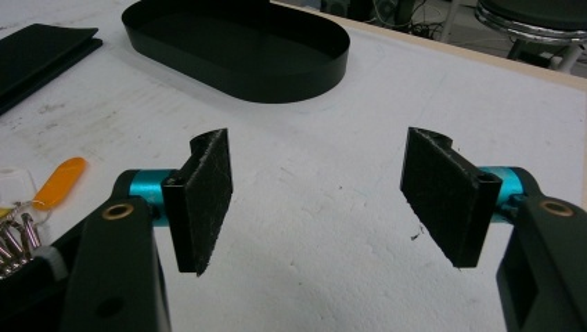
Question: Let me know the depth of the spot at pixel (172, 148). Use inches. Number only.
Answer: 9.4

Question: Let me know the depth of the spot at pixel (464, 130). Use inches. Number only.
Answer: 10.1

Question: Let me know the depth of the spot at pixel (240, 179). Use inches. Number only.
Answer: 8.6

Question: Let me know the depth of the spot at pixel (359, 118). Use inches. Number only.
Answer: 10.5

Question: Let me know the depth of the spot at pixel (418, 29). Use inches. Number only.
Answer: 70.3

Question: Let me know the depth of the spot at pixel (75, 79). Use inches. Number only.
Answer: 12.3

